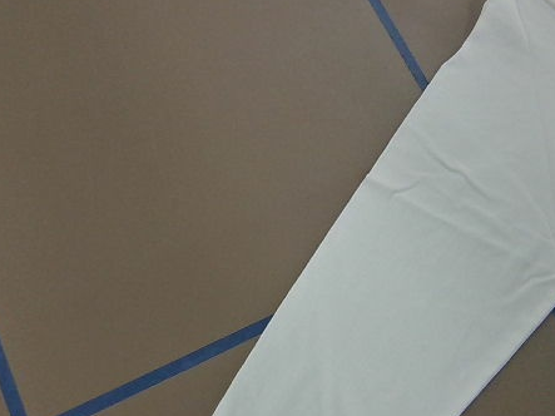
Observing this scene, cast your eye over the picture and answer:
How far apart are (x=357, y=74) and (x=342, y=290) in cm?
19.6

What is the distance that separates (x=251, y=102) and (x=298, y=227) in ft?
0.388

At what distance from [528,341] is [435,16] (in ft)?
1.000

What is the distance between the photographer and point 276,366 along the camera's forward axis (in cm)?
43.0

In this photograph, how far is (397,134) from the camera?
1.642 feet

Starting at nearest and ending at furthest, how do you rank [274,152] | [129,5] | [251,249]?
[251,249] → [274,152] → [129,5]

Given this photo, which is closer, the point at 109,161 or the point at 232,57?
the point at 109,161

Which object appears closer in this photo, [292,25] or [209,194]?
[209,194]

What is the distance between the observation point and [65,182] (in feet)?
1.544

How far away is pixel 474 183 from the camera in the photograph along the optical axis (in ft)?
1.604

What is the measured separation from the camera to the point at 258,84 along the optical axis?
51.0 cm

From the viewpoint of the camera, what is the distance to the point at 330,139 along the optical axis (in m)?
0.496

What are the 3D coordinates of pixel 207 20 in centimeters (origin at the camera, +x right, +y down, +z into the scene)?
(-6.2, -16.6, 52.8)

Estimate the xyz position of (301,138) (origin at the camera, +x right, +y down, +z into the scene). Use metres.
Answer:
(0.020, -0.059, 0.495)

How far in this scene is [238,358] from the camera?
0.431 m

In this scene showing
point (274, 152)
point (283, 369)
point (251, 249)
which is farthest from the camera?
point (274, 152)

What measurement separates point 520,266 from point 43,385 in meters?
0.376

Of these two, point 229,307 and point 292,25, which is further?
point 292,25

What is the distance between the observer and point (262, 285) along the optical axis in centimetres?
45.1

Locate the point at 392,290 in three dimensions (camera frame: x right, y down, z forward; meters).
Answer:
(0.091, 0.065, 0.454)

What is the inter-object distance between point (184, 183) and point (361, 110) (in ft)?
0.538

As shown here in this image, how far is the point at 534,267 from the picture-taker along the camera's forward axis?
1.529 feet

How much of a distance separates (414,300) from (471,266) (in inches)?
2.25
